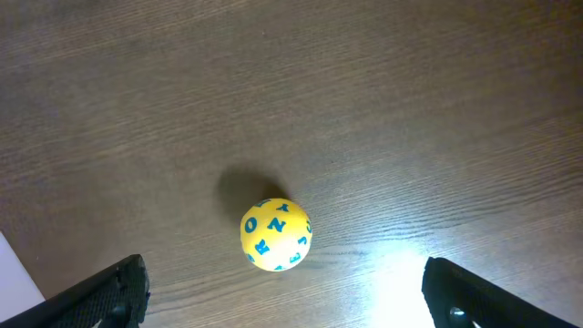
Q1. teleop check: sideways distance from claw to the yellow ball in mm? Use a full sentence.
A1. Seen from the wrist camera, the yellow ball is offset from the fingertips by 11mm left.

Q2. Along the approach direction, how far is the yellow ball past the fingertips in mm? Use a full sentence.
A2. Depth-wise, along the approach, the yellow ball lies in front of the fingers by 130mm.

